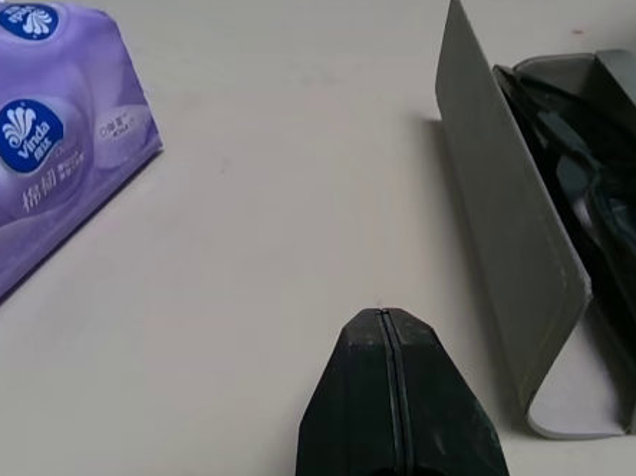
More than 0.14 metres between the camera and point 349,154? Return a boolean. true
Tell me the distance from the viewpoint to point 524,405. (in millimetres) It's about 120 millimetres away.
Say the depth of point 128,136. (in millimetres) The depth is 224 millimetres.
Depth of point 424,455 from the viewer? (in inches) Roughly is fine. Looks like 3 inches.
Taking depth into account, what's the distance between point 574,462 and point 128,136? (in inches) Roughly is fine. I'd say 7 inches.
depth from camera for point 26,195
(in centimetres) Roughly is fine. Looks like 18 centimetres.
